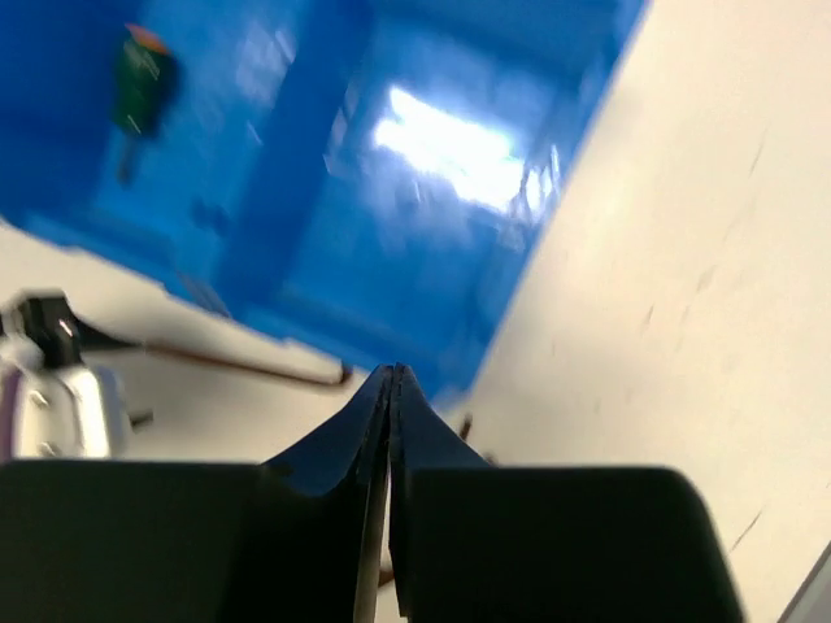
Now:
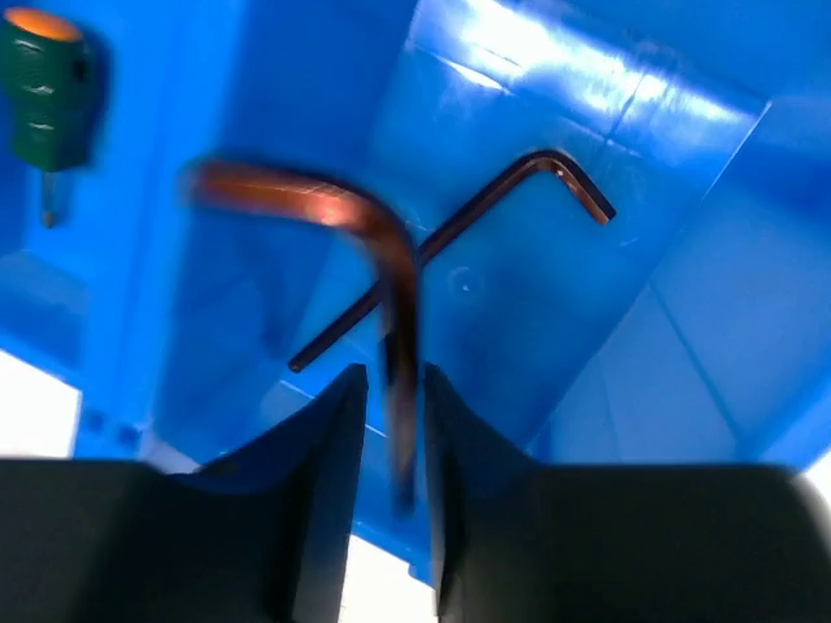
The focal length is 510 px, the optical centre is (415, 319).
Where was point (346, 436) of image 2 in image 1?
on the gripper
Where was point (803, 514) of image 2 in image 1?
on the gripper
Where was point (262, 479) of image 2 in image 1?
on the gripper
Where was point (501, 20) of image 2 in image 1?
out of view
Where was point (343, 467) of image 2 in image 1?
on the gripper
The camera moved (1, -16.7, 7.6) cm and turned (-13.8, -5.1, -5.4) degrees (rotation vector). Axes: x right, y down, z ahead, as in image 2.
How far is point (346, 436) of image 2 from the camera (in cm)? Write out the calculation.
Match in image 1: it moves with the camera, so can't triangulate
Depth by eye: about 12.2 cm
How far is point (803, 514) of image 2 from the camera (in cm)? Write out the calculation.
Match in image 1: it moves with the camera, so can't triangulate
Depth by eye: about 3.2 cm
